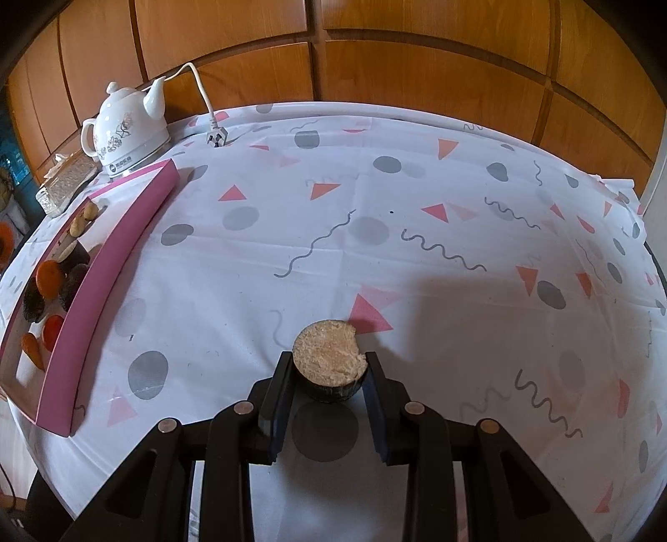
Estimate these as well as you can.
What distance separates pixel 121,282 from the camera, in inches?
6.3
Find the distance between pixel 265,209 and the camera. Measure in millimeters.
204
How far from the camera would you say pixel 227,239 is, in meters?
0.182
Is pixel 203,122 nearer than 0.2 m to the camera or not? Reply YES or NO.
NO
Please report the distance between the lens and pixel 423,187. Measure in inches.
8.8
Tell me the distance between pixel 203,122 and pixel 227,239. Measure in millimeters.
366
